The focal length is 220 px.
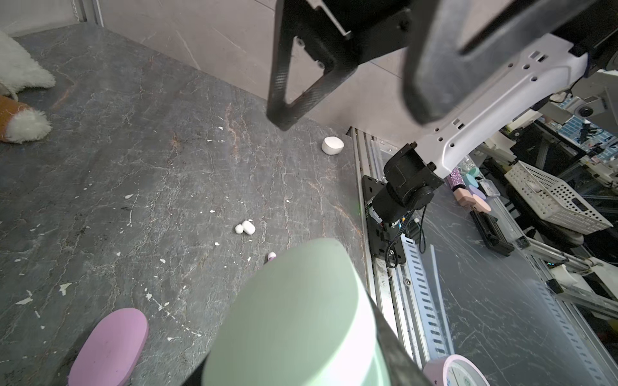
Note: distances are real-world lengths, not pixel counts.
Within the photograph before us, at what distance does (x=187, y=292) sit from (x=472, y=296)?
49.2 centimetres

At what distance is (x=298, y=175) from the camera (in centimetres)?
44.8

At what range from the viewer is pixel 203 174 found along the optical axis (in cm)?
35.9

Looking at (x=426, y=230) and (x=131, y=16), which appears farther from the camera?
(x=131, y=16)

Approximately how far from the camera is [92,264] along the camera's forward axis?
23.1cm

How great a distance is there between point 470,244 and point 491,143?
31.68 inches

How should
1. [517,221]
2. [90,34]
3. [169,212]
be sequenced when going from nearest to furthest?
1. [169,212]
2. [90,34]
3. [517,221]

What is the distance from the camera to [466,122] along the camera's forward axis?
0.308m

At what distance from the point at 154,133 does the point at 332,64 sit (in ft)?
1.179

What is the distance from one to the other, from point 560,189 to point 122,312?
1.660m

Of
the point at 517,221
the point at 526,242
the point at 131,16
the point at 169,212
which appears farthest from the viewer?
the point at 517,221

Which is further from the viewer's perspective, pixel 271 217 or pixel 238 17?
pixel 238 17

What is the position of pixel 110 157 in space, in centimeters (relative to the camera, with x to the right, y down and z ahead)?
(-28.9, -3.4, 31.5)

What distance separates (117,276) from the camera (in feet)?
0.763

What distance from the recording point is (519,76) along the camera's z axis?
27.2 centimetres

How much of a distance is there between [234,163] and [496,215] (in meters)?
0.785

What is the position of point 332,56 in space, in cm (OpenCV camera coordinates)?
(1.7, -8.1, 14.9)

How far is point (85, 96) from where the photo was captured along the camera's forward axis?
1.204 ft

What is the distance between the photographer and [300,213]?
0.386 metres

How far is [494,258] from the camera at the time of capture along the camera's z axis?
0.520 meters

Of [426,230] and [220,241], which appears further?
[426,230]

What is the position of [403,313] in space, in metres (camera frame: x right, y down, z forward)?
(0.149, 0.190, 0.337)

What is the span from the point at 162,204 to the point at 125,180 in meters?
0.062
